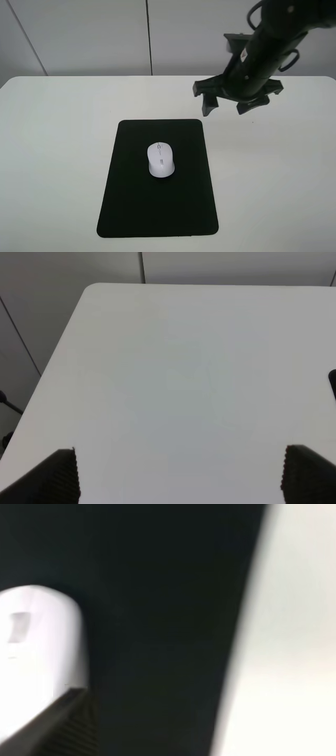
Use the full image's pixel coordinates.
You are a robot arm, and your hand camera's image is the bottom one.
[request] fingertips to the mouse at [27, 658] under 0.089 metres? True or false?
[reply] False
